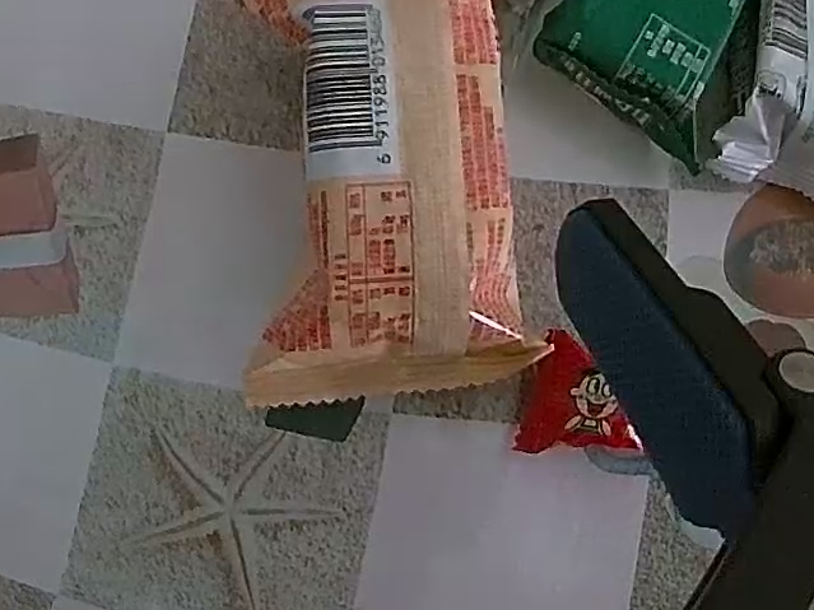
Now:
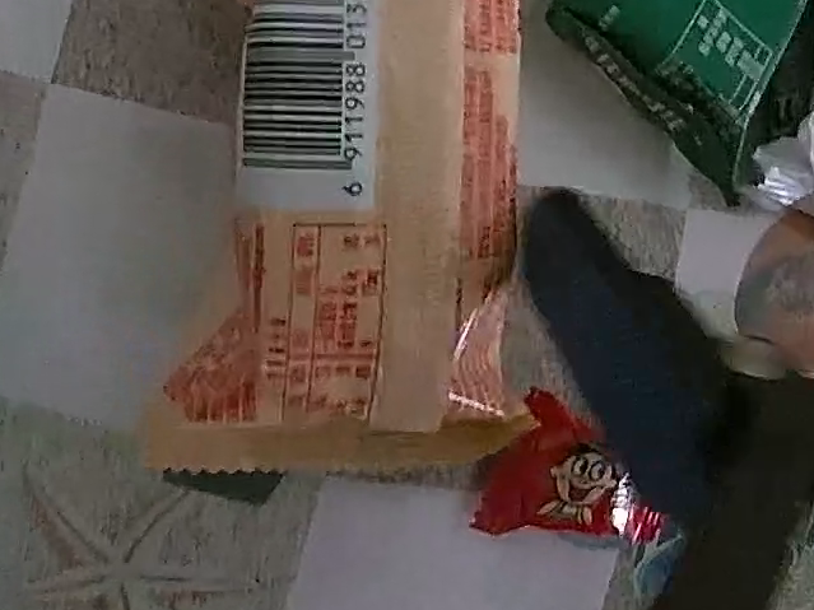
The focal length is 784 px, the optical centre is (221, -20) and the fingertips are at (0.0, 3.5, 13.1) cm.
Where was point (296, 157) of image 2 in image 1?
[343, 140]
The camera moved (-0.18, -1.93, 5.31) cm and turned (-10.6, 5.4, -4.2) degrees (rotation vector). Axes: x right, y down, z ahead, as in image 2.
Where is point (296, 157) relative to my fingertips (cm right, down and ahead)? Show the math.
Same point in image 1: (343, 140)
Lens distortion: small
Without the rotation = (343, 140) rotated by (10.6, -5.4, 4.2) degrees = (260, -2)
Parallax in y = -2 − 157 = -159 px
Pixels from centre = -2 − (-20) = 18 px
Depth = (focal length × move down − pixels from centre × move ahead) ÷ parallax = (784 × (-1.93) − 18 × 5.31) ÷ (-159) = (-1513.12 − 95.58) ÷ (-159) = -1608.7 ÷ (-159) = 10.1 cm
Right of the camera = (x − centre x) × depth ÷ focal length = (296 − 221) × 10.1 ÷ 784 = 1.0 cm
Down from the camera = (y − centre y) × depth ÷ focal length = (157 − (-20)) × 10.1 ÷ 784 = 2.3 cm
Offset = (right, down, depth) − fingertips = (1.0, 2.3, 10.1) − (0.0, 3.5, 13.1) = (1.0, -1.2, -3.0) cm
If I closed now, would that point be between the fingertips? no
